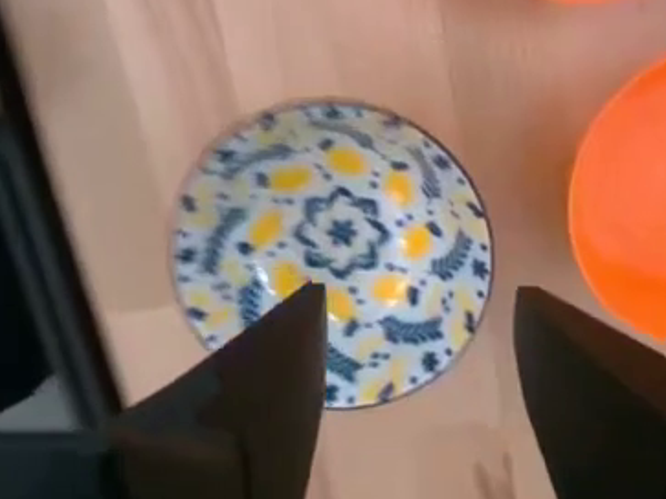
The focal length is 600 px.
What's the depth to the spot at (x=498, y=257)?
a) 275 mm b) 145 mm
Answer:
a
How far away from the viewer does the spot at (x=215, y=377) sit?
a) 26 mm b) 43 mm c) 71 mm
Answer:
c
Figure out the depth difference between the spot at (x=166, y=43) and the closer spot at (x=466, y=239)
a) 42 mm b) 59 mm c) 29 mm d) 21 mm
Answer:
a
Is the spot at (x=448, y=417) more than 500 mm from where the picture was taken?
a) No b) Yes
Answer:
a
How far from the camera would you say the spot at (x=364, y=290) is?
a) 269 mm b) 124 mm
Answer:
a
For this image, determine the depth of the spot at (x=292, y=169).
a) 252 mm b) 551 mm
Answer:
a
